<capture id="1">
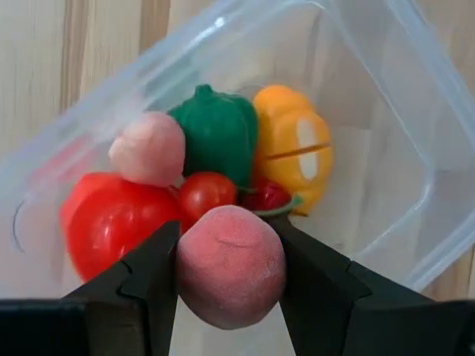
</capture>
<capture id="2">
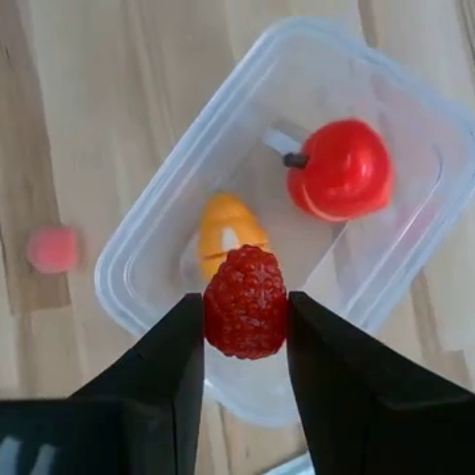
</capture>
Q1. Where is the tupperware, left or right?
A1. Right

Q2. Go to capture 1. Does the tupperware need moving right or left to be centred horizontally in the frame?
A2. Left

